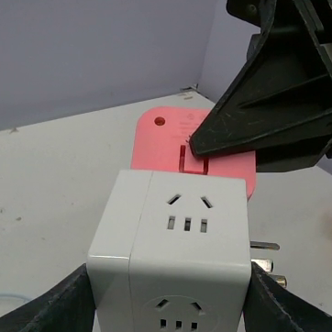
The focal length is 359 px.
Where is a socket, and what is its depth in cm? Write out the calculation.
Pixel: (174, 253)
Endpoints: (89, 252), (251, 267)
Span in the image = √((251 − 89)² + (267 − 252)²) = 163 px
True span ≈ 5.7 cm
Distance = focal length × true span ÷ span in the image = 359 × 5.7 ÷ 163 = 12.6 cm
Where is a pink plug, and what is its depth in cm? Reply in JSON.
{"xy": [163, 139], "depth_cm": 19.3}
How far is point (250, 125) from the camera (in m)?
0.186
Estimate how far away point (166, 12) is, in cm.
73.6
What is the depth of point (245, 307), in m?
0.143
